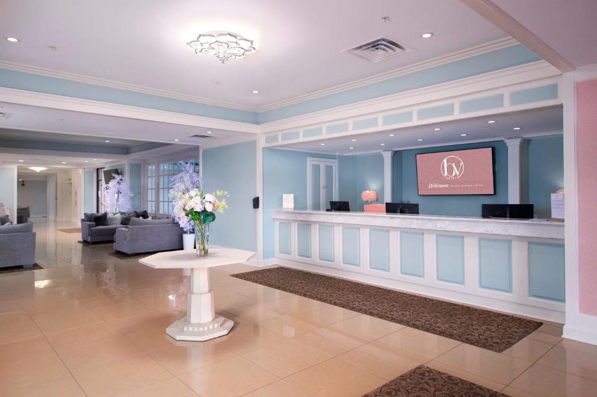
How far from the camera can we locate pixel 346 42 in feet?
13.4

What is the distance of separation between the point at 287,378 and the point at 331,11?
3.04m

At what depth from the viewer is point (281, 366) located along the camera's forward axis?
9.72 ft

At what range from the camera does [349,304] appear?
4580 millimetres

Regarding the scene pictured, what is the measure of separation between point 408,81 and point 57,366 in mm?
4706

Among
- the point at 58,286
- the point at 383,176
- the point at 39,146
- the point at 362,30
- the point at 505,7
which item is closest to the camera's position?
the point at 505,7

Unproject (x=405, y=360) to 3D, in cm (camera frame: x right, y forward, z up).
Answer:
(85, 306, -129)

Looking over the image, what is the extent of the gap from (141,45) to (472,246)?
14.3 ft

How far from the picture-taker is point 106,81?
533cm

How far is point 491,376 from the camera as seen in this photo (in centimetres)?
277

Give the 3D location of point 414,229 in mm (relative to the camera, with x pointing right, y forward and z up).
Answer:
(1532, 5070, -412)

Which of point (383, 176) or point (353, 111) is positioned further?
point (383, 176)

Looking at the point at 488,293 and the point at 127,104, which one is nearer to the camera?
the point at 488,293

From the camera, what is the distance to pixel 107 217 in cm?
1098

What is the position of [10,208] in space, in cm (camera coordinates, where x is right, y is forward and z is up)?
(-1014, 1356, -35)

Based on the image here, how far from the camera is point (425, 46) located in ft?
13.7

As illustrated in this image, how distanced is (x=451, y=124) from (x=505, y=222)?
1732mm

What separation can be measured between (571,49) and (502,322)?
8.51ft

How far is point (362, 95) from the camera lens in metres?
5.46

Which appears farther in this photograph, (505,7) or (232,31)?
(232,31)

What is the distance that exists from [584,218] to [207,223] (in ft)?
11.3

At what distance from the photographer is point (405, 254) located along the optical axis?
5191mm

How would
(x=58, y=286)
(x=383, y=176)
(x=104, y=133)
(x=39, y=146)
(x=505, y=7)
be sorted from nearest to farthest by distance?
(x=505, y=7) → (x=58, y=286) → (x=104, y=133) → (x=383, y=176) → (x=39, y=146)
